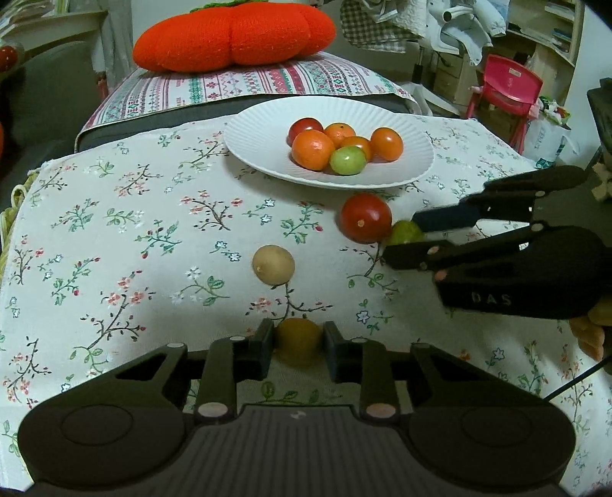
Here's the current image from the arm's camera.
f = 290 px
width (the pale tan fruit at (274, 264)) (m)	0.029
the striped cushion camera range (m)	0.346
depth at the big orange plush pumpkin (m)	0.298
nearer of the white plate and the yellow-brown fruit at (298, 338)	yellow-brown fruit
